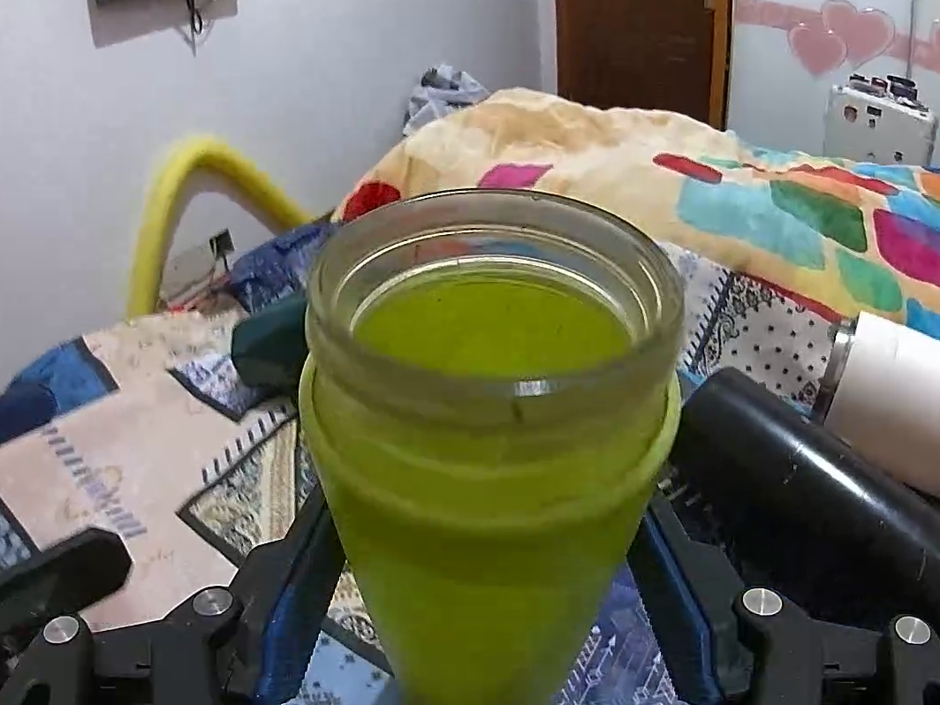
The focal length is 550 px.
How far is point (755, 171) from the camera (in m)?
0.678
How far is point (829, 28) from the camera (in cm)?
136.7
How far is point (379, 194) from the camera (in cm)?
76.3
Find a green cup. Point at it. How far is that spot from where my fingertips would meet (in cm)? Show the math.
Where the fingertips would meet: at (486, 511), depth ≈ 12.9 cm
Green cup: at (489, 482), depth ≈ 6.7 cm
Ahead = object depth − fingertip depth = 6.7 − 12.9 = -6.2 cm
Right of the fingertips ≈ 0.0 cm
Down from the fingertips ≈ -2.1 cm
Distance = √(ahead² + right² + down²) = √((-6.2)² + 0.0² + (-2.1)²) = 6.5 cm
